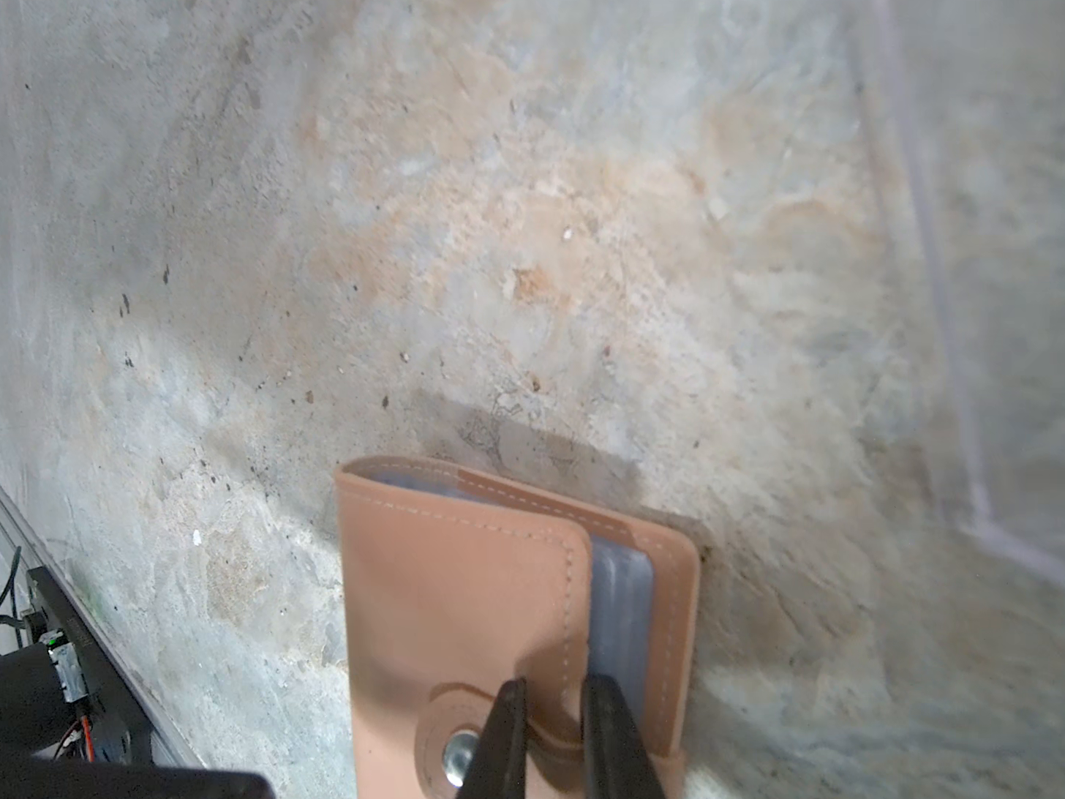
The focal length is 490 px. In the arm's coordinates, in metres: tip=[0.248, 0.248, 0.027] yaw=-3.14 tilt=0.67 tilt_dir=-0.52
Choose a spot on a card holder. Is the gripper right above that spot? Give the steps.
Card holder: pixel (472, 600)
Spot straight below the gripper: (551, 711)
Offset right in the image ≈ -0.019 m
Offset up in the image ≈ 0.017 m
Image right, in the arm's axes = (cos(yaw), sin(yaw)) = (cos(-3.14), sin(-3.14)) = (-1.000, -0.002)
Image up, in the arm's axes = (-sin(yaw), cos(yaw)) = (0.002, -1.000)
Move = offset right × image right + offset up × image up = -0.019 × (-1.000, -0.002) + 0.017 × (0.002, -1.000) = (0.019, -0.017) m
New position = tip + move = (0.248, 0.248) + (0.019, -0.017) = (0.267, 0.231) m
Length of the move = √(0.019² + (-0.017)²) = 0.025 m
Lined up (within 0.02 m)? 0.025 ≥ 0.02, so no
